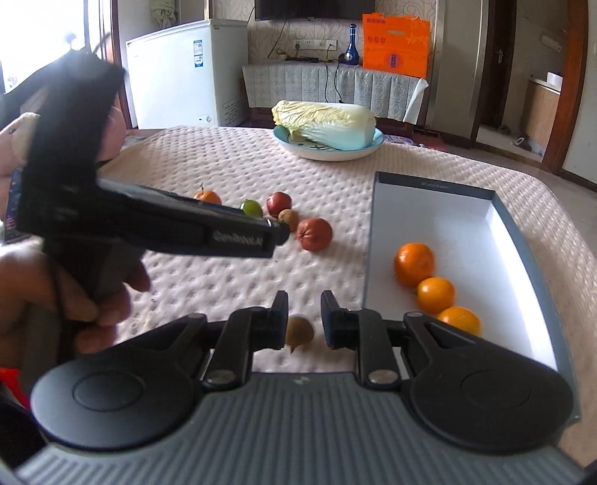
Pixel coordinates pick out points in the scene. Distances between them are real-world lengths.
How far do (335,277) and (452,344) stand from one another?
185mm

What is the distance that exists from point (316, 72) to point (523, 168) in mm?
1851

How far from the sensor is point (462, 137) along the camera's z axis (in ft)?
6.014

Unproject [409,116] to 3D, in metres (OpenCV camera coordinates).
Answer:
(0.664, -0.702, 1.541)

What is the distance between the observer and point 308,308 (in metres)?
0.226

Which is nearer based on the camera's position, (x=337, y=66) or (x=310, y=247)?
(x=310, y=247)

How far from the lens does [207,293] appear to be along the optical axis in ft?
0.776

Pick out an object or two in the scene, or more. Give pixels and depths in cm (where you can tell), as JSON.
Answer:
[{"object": "box", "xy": [501, 220], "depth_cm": 27.6}, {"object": "small brown kiwi", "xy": [299, 331]}]

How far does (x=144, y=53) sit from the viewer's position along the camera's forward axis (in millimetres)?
1472

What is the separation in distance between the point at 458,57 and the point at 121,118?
2.080 meters

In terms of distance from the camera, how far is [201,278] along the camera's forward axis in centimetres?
25.1

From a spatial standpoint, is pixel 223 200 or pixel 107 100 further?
pixel 223 200

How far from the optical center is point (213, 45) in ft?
4.633

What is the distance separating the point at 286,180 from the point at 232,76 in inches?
68.67

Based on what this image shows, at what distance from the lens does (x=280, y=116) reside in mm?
498

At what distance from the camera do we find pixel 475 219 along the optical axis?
0.318 metres

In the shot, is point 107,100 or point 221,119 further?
point 221,119

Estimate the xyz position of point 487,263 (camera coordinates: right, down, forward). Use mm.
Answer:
(205, 38, 256)
